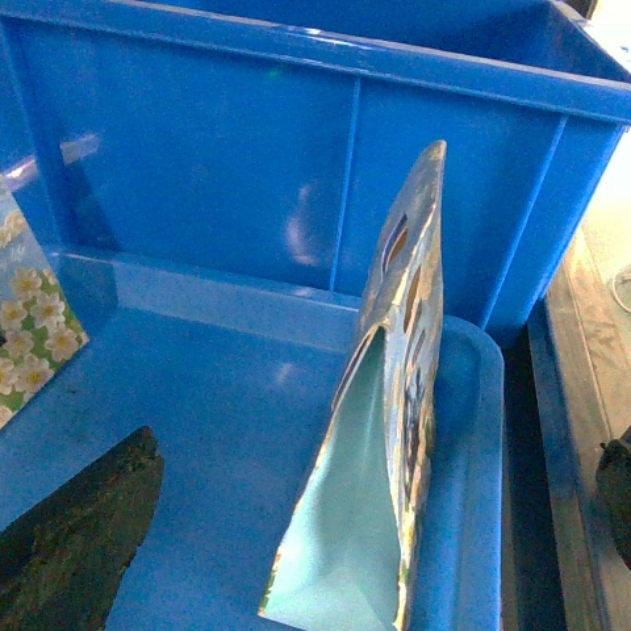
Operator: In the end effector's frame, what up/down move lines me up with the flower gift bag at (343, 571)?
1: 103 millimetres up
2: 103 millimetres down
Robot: 2
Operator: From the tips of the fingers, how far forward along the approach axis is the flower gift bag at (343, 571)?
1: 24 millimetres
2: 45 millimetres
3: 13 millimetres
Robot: 2
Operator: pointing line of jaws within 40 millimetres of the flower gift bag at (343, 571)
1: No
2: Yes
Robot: 1
